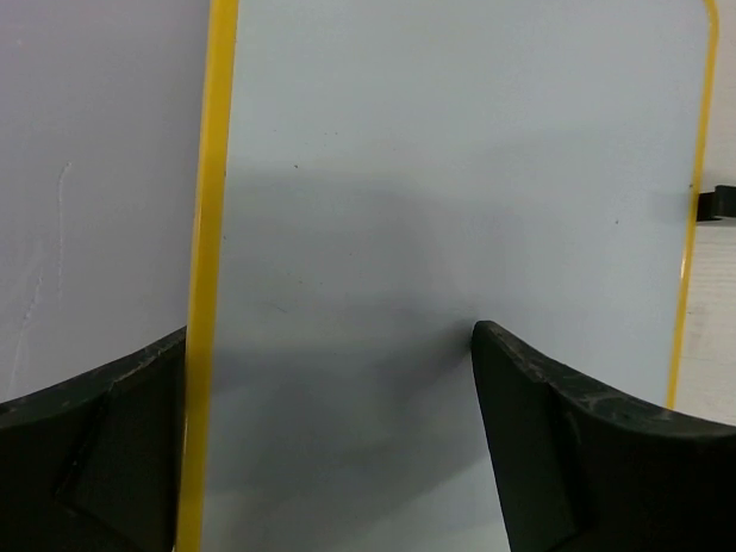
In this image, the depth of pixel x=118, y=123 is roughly 278 mm.
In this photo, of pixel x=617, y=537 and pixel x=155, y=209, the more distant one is pixel x=155, y=209.
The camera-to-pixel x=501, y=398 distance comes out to 126 mm.
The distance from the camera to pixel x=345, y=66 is 145 mm.
